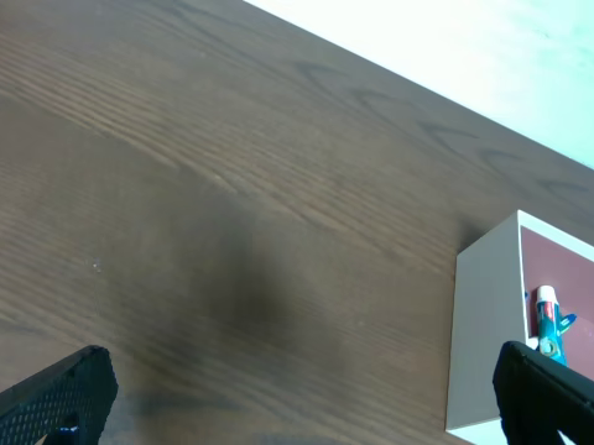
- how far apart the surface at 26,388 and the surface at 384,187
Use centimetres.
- That's roughly 43.4 centimetres.
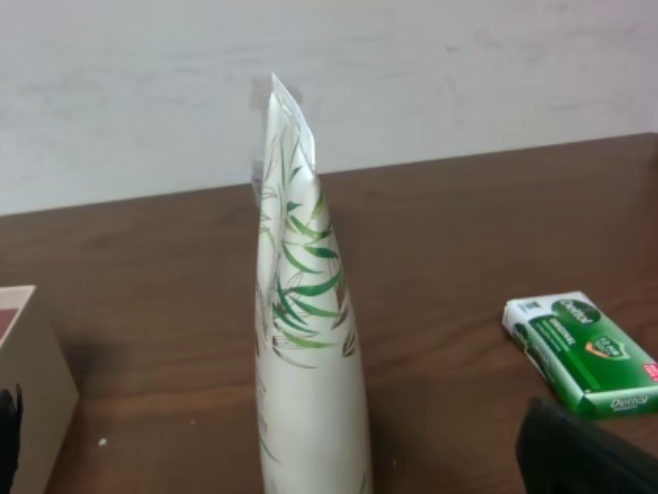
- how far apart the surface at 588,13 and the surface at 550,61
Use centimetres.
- That's roughly 5.7 centimetres.
